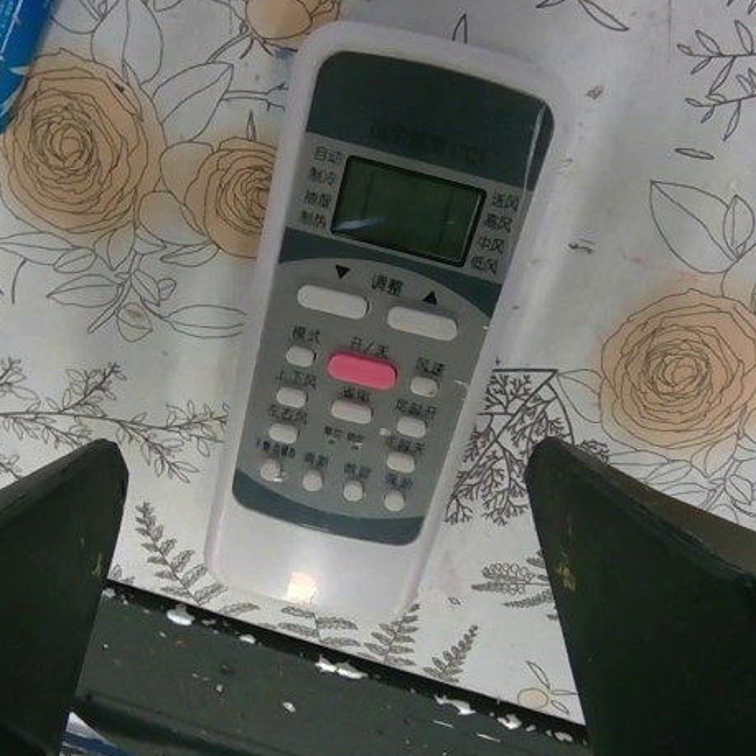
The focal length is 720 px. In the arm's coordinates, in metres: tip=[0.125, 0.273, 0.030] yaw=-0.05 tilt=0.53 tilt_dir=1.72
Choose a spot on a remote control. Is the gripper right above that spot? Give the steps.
Remote control: pixel (422, 130)
Spot straight below the gripper: (330, 437)
Offset right in the image ≈ 0.018 m
Offset up in the image ≈ 0.064 m
Image right, in the arm's axes = (cos(yaw), sin(yaw)) = (cos(-0.05), sin(-0.05)) = (0.999, -0.050)
Image up, in the arm's axes = (-sin(yaw), cos(yaw)) = (0.050, 0.999)
Move = offset right · image right + offset up · image up = 0.018 · (0.999, -0.050) + 0.064 · (0.050, 0.999) = (0.021, 0.063) m
Target = tip + move = (0.125, 0.273) + (0.021, 0.063) = (0.146, 0.336) m
Distance to move = √(0.021² + 0.063²) = 0.066 m
Lined up (within 0.02 m)? 0.066 ≥ 0.02, so no
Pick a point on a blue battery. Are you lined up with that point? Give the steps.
Blue battery: pixel (18, 15)
Spot straight below the gripper: (330, 437)
Offset right in the image ≈ -0.062 m
Offset up in the image ≈ 0.086 m
Image right, in the arm's axes = (cos(yaw), sin(yaw)) = (cos(-0.05), sin(-0.05)) = (0.999, -0.050)
Image up, in the arm's axes = (-sin(yaw), cos(yaw)) = (0.050, 0.999)
Move = offset right · image right + offset up · image up = -0.062 · (0.999, -0.050) + 0.086 · (0.050, 0.999) = (-0.058, 0.089) m
Target = tip + move = (0.125, 0.273) + (-0.058, 0.089) = (0.067, 0.362) m
Distance to move = √((-0.058)² + 0.089²) = 0.106 m
Lined up (within 0.02 m)? 0.106 ≥ 0.02, so no
